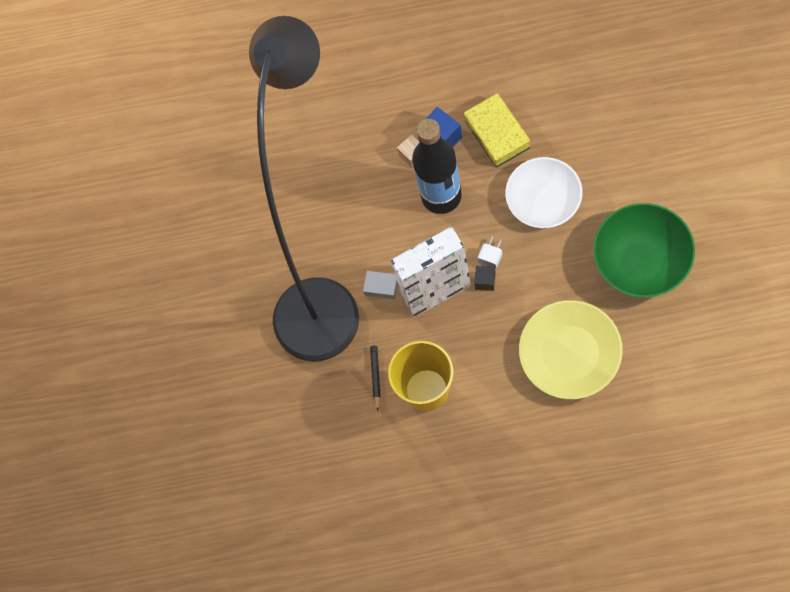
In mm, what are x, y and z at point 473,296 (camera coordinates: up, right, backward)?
(-1, 112, -2052)

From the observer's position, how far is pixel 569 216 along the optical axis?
2047 millimetres

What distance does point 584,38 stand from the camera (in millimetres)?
2161

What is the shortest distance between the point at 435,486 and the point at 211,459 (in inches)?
12.61

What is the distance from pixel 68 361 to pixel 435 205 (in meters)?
0.581

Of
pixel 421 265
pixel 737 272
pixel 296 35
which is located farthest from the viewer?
pixel 737 272

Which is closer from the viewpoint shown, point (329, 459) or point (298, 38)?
point (298, 38)

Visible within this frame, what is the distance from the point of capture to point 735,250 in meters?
2.032

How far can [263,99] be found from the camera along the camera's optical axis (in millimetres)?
1663

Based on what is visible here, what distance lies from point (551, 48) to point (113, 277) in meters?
0.740

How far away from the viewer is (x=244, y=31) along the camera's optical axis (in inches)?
87.69

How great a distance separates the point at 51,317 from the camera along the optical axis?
6.927ft

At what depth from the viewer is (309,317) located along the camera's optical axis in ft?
6.725

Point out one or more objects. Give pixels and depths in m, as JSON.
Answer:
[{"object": "cup", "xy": [421, 375], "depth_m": 2.020}, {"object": "box", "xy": [432, 271], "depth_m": 1.922}]

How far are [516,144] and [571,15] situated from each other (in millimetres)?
243

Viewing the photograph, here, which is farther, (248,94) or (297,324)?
(248,94)

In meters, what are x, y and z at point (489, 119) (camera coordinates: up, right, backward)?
(0.259, 0.139, -2.103)

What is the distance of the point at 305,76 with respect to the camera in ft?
5.864
